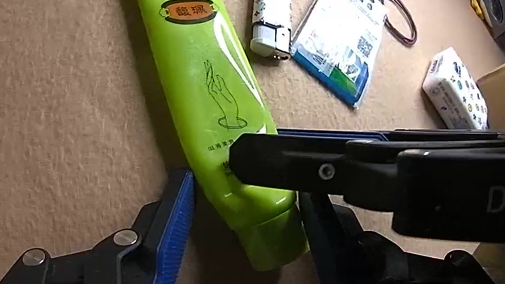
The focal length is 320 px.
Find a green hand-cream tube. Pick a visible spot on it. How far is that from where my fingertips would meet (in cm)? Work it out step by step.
Where the fingertips would meet: at (246, 178), depth ~ 13.1 cm
Green hand-cream tube: at (209, 85), depth ~ 13.2 cm
Ahead = object depth - fingertip depth = 13.2 - 13.1 = 0.1 cm
Right of the fingertips ~ -1.5 cm
Down from the fingertips ~ -3.9 cm
Straight-line distance = sqrt(ahead**2 + right**2 + down**2) = sqrt(0.1**2 + (-1.5)**2 + (-3.9)**2) = 4.2 cm
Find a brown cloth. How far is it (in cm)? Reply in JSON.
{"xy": [0, 115], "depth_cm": 10.0}
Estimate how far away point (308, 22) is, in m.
0.186
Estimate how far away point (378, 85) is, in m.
0.206
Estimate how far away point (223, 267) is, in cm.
12.0
